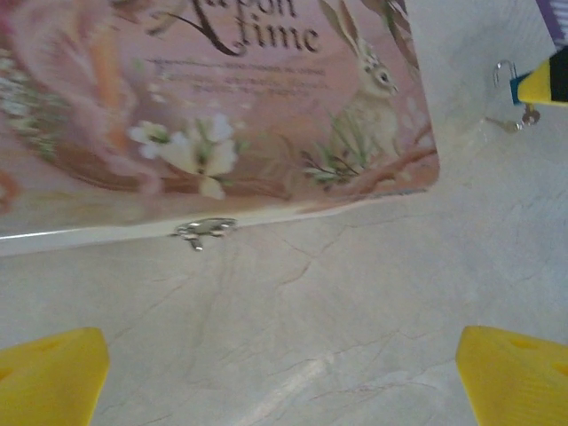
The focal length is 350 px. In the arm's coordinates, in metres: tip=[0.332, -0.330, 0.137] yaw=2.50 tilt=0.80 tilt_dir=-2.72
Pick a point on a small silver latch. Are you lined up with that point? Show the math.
Small silver latch: at (204, 230)
Going straight down, the gripper lands at: (188, 319)
Error right in the picture ≈ -0.011 m (as if seen from straight overhead; perspective puts the point's pixel right of the landing spot)
Error up in the picture ≈ 0.038 m
Picture right, in the arm's axes = (cos(yaw), sin(yaw)) = (cos(2.50), sin(2.50)) = (-0.801, 0.598)
Picture up, in the arm's axes = (-sin(yaw), cos(yaw)) = (-0.598, -0.801)
Move = error right * picture right + error up * picture up = -0.011 * (-0.801, 0.598) + 0.038 * (-0.598, -0.801) = (-0.014, -0.037) m
Target = tip + move = (0.332, -0.330) + (-0.014, -0.037) = (0.318, -0.367) m
Length of the move = sqrt((-0.014)^2 + (-0.037)^2) = 0.040 m
Lined up (within 0.02 m)? 0.040 >= 0.02, so no
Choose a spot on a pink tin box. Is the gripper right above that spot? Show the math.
Pink tin box: at (221, 107)
Going straight down, the gripper lands at: (188, 319)
Error right in the picture ≈ -0.010 m (as if seen from straight overhead; perspective puts the point's pixel right of the landing spot)
Error up in the picture ≈ 0.082 m
Picture right, in the arm's axes = (cos(yaw), sin(yaw)) = (cos(2.50), sin(2.50)) = (-0.801, 0.598)
Picture up, in the arm's axes = (-sin(yaw), cos(yaw)) = (-0.598, -0.801)
Move = error right * picture right + error up * picture up = -0.010 * (-0.801, 0.598) + 0.082 * (-0.598, -0.801) = (-0.041, -0.072) m
Target = tip + move = (0.332, -0.330) + (-0.041, -0.072) = (0.291, -0.402) m
Length of the move = sqrt((-0.041)^2 + (-0.072)^2) = 0.083 m
Lined up (within 0.02 m)? 0.083 >= 0.02, so no
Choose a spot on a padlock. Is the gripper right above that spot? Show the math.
Padlock: at (516, 85)
Going straight down, the gripper lands at: (188, 319)
Error right in the picture ≈ 0.283 m
Error up in the picture ≈ 0.199 m
Picture right, in the arm's axes = (cos(yaw), sin(yaw)) = (cos(2.50), sin(2.50)) = (-0.801, 0.598)
Picture up, in the arm's axes = (-sin(yaw), cos(yaw)) = (-0.598, -0.801)
Move = error right * picture right + error up * picture up = 0.283 * (-0.801, 0.598) + 0.199 * (-0.598, -0.801) = (-0.346, 0.010) m
Target = tip + move = (0.332, -0.330) + (-0.346, 0.010) = (-0.014, -0.320) m
Length of the move = sqrt((-0.346)^2 + 0.010^2) = 0.346 m
Lined up (within 0.02 m)? 0.346 >= 0.02, so no
